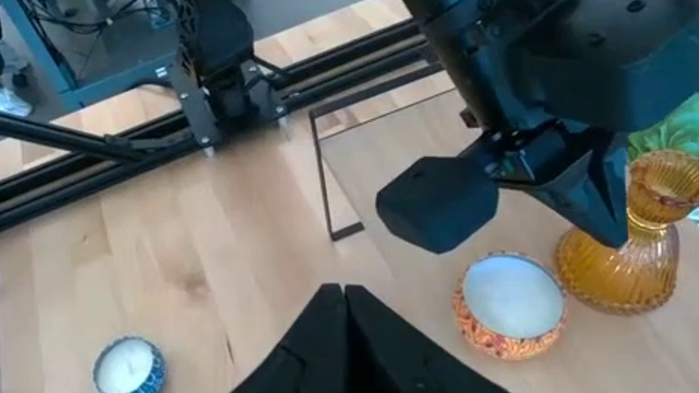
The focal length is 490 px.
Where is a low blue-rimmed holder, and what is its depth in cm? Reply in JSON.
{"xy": [130, 363], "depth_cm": 45.1}
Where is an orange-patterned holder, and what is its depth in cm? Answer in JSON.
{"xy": [508, 295], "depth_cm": 28.4}
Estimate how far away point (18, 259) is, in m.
0.591
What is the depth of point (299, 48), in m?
0.753
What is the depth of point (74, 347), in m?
0.508
